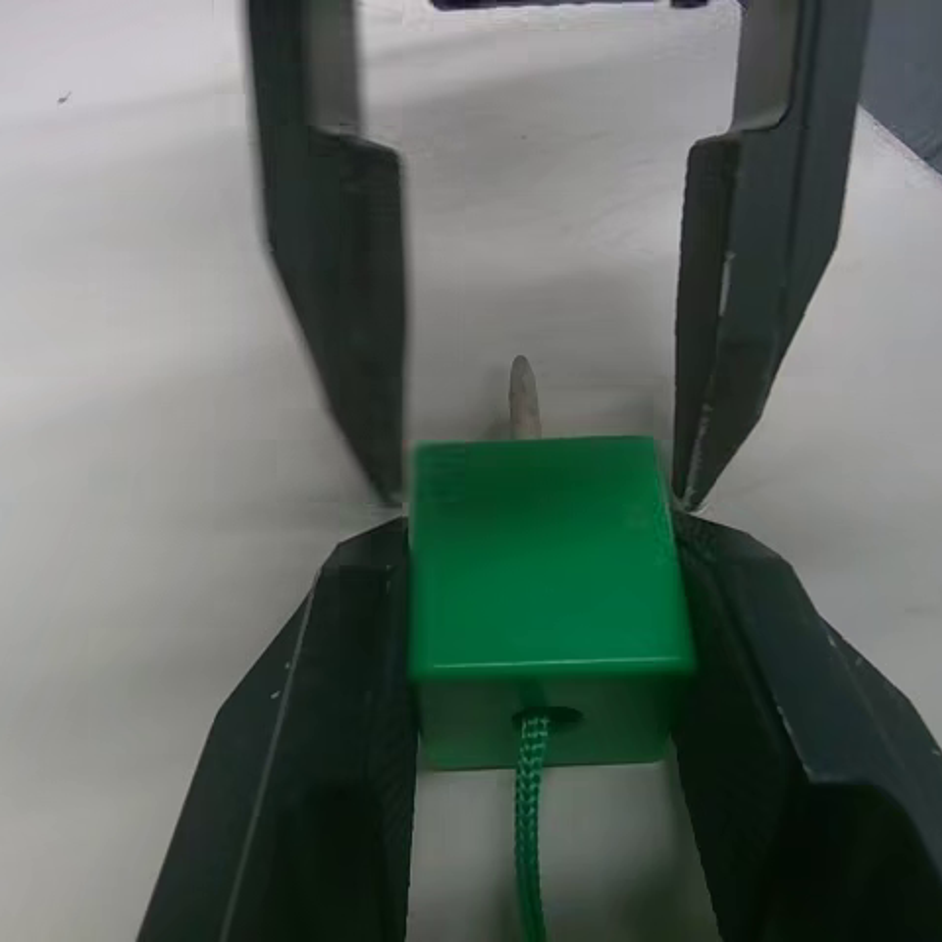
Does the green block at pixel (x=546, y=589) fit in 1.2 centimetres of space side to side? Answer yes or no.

no

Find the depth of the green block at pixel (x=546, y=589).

I'd estimate 3.0 inches.

